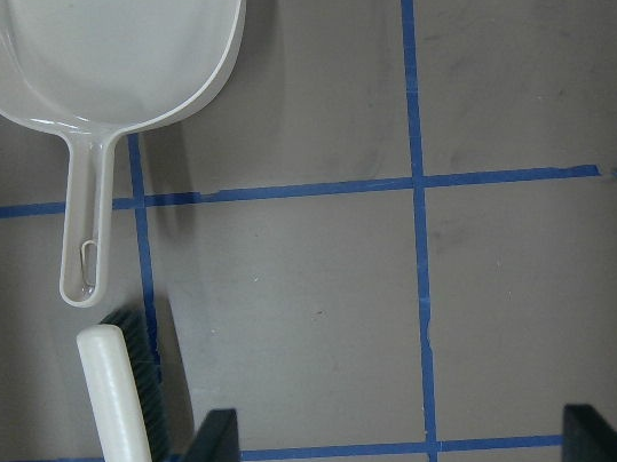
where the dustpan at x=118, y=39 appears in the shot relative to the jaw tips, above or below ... above
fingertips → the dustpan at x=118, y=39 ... 0.423m
